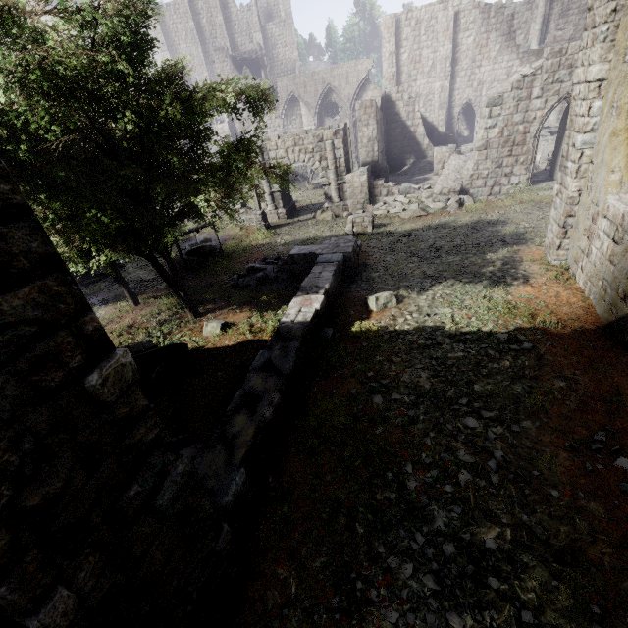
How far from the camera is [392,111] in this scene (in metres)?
25.1

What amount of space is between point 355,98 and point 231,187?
3391 centimetres

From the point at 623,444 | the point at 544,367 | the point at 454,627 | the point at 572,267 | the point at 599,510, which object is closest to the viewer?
the point at 454,627

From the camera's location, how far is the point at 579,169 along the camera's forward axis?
27.6 ft

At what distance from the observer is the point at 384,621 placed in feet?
11.4

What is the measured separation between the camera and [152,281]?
15023 millimetres

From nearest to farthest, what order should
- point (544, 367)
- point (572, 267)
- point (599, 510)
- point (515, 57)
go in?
point (599, 510)
point (544, 367)
point (572, 267)
point (515, 57)

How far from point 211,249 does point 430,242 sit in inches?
430

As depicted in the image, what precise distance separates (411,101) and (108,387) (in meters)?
29.3

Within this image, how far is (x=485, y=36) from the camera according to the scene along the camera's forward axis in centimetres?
2820

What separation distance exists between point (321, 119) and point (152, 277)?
29.7m

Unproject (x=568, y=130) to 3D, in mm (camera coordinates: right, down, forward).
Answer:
(7191, -5168, 8867)

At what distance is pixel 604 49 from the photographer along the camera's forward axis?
718 centimetres

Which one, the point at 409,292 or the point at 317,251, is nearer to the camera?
the point at 409,292

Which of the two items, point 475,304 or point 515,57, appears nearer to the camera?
point 475,304

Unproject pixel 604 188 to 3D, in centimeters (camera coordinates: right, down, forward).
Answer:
(687, -296, 742)

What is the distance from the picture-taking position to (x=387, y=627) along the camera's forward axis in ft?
11.2

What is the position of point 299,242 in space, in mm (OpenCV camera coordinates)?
(-750, -3749, 16547)

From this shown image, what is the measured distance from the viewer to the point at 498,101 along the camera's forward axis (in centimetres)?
1523

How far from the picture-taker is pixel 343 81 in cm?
3291

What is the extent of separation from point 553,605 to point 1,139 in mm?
10406

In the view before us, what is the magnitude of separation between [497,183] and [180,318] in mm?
17473

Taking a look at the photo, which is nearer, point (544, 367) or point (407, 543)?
point (407, 543)
